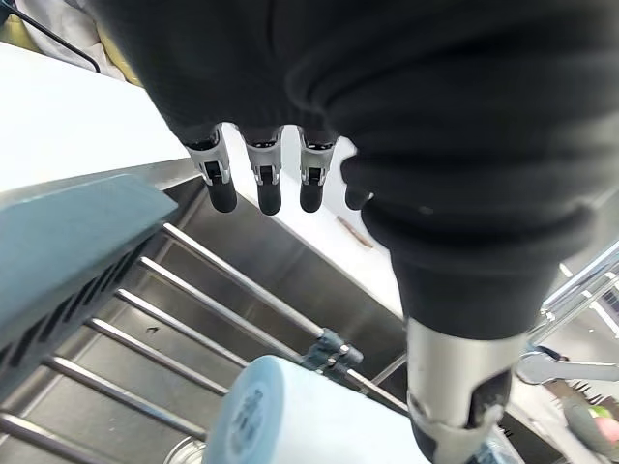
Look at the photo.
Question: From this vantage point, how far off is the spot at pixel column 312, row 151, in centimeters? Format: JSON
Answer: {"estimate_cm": 16.3}

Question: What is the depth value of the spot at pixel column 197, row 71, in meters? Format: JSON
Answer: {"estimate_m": 0.069}

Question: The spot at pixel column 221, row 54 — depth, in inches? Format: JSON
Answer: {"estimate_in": 2.5}

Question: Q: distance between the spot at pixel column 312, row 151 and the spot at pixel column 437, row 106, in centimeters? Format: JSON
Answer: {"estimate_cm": 12.2}

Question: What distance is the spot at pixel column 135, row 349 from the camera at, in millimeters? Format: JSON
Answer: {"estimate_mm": 122}

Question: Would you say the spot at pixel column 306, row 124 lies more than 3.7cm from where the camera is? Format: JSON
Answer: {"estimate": true}

